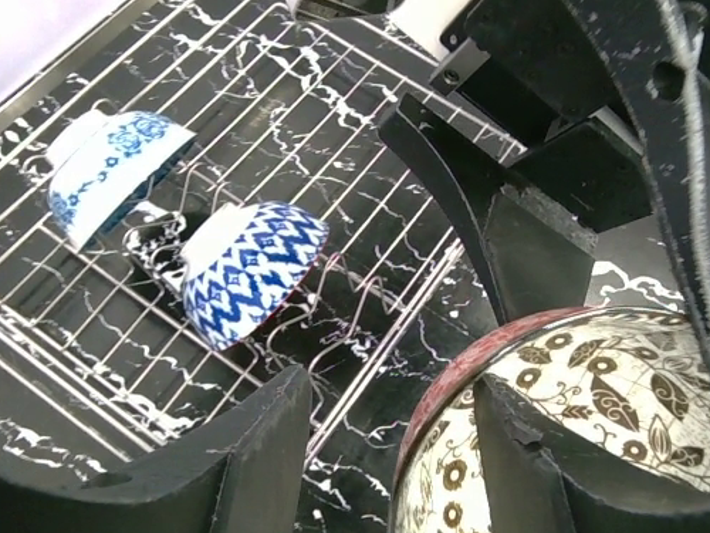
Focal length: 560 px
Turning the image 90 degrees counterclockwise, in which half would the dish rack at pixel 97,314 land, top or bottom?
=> bottom
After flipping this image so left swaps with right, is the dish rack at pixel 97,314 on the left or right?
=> right
